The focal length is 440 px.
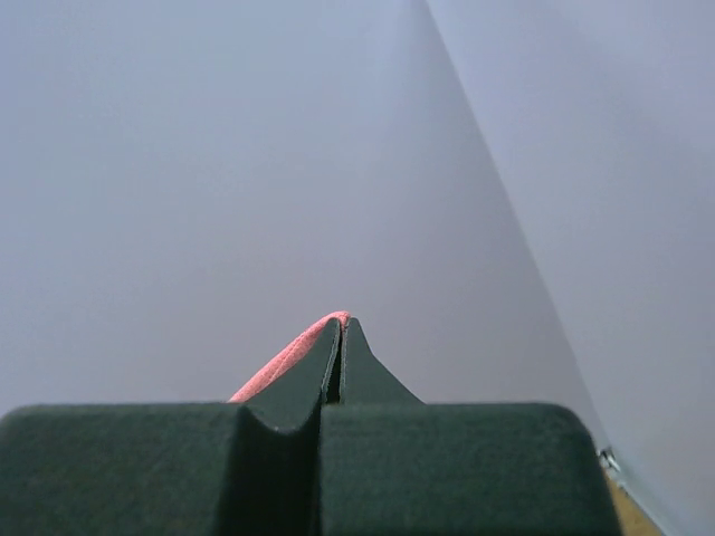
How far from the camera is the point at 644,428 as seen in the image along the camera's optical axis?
2.227ft

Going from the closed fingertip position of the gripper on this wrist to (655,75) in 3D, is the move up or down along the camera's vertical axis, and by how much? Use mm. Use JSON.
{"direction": "up", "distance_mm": 192}

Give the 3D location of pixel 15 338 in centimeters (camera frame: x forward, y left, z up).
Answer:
(68.2, 54.4, -10.8)

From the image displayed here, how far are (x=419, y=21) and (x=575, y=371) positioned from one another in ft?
2.178

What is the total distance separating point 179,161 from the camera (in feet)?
2.066

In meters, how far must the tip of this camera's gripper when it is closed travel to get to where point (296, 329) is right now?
0.582

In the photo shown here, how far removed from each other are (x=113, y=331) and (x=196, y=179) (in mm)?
277

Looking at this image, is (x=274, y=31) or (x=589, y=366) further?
(x=589, y=366)

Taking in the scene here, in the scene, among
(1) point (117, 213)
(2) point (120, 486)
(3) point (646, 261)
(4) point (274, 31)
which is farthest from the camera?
(1) point (117, 213)

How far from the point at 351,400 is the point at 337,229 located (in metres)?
0.616

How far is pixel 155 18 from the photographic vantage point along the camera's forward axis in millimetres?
573

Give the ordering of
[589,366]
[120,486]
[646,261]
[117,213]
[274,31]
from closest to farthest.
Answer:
[120,486] < [646,261] < [274,31] < [117,213] < [589,366]

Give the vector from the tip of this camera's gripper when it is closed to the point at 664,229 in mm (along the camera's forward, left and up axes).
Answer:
(298, -319, 62)

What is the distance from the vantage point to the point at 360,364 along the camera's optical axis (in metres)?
0.102

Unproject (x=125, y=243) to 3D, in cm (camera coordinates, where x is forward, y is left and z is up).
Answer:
(65.7, 35.4, 4.0)

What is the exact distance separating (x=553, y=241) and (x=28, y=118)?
775mm

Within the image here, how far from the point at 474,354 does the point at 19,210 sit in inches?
29.78

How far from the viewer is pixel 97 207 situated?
63.8 cm

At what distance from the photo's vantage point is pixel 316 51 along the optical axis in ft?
2.015

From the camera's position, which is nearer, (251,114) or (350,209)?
(251,114)

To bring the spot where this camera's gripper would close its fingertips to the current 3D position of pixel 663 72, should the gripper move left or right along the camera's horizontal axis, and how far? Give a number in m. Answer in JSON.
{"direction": "right", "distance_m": 0.267}

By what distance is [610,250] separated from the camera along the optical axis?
548 mm

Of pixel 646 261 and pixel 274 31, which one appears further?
pixel 274 31

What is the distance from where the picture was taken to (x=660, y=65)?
373 mm

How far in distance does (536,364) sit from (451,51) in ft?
1.839

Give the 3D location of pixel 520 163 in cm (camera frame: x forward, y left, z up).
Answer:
(65.9, -24.1, 16.1)

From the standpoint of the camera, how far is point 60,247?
0.651 m
